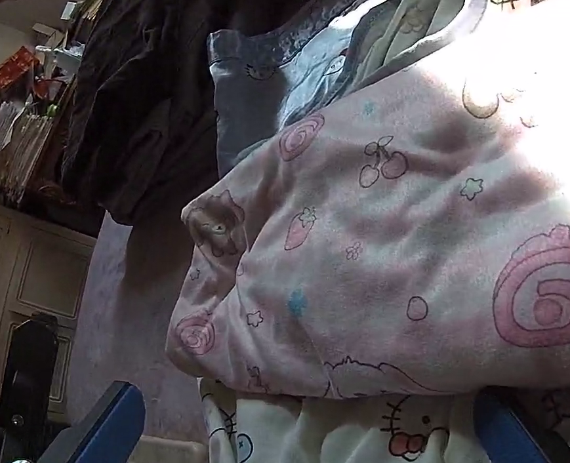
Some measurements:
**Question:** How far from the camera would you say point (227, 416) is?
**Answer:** 201 millimetres

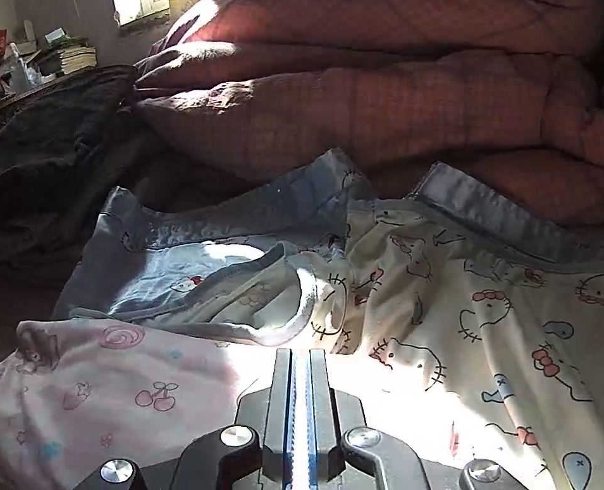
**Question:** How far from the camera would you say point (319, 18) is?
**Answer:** 390 millimetres

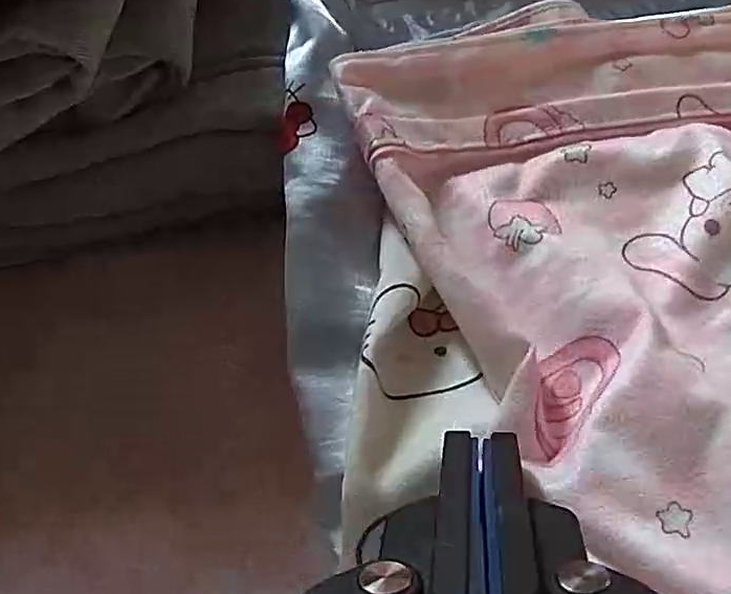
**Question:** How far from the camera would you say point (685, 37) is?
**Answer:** 171 millimetres

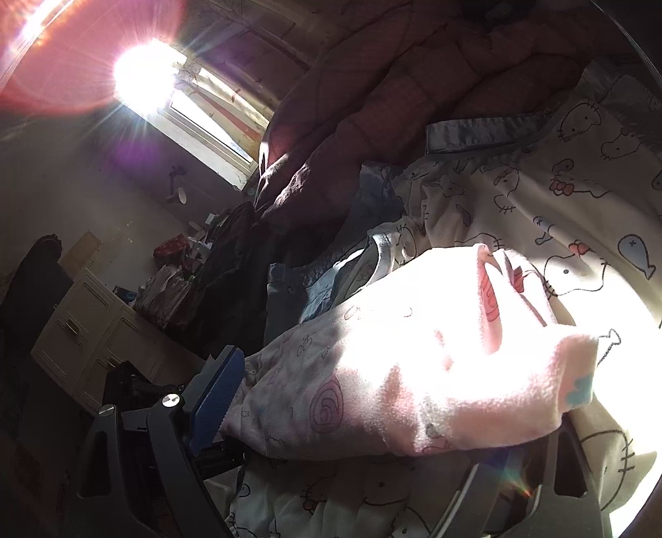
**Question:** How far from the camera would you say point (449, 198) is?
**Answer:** 197 millimetres

